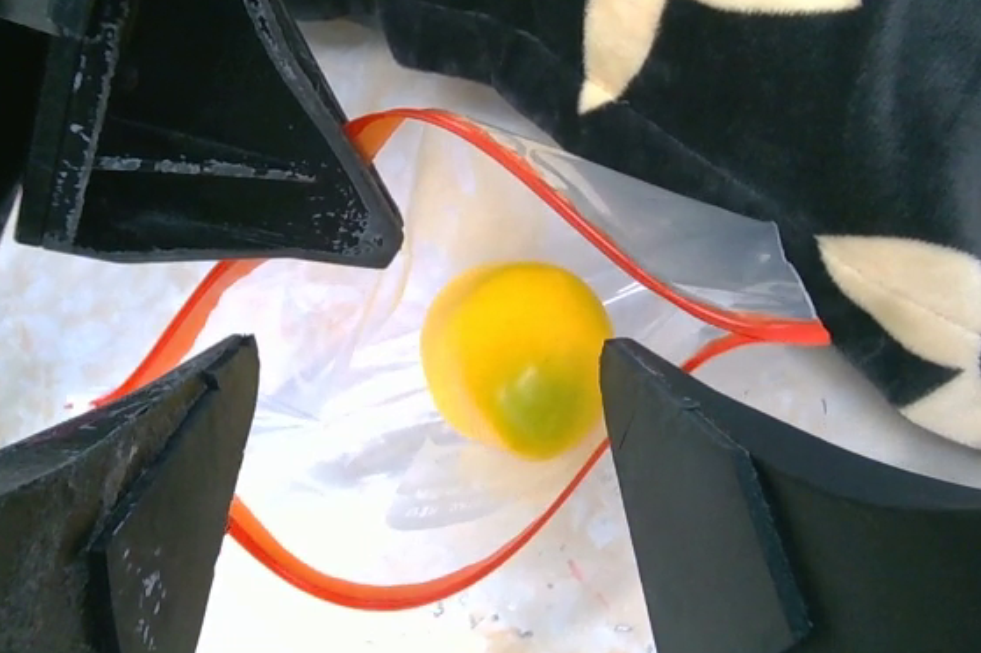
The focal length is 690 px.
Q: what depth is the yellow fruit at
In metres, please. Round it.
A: 0.21
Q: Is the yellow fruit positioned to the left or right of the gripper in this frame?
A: right
